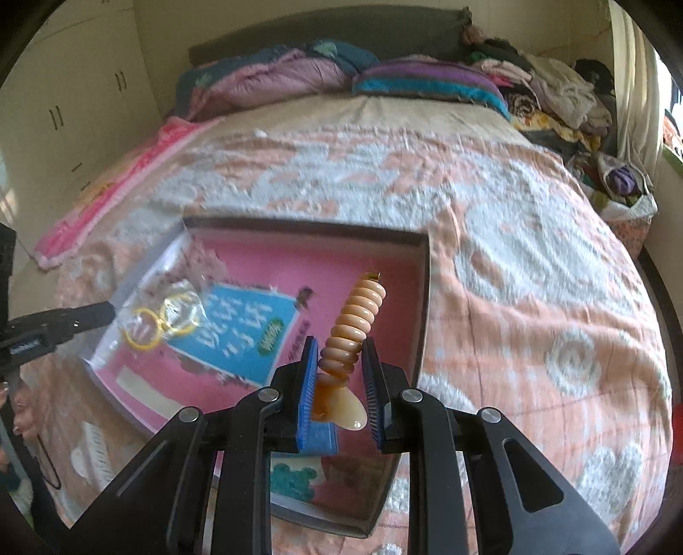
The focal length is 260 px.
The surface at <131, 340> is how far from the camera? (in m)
0.213 meters
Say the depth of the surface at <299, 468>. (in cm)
13.5 centimeters
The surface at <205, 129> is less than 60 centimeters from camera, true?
no
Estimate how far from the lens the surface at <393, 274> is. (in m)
0.233 meters
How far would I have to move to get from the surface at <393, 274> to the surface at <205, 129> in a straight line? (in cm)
107.6 centimeters
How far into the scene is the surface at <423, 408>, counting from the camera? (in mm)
70 millimeters
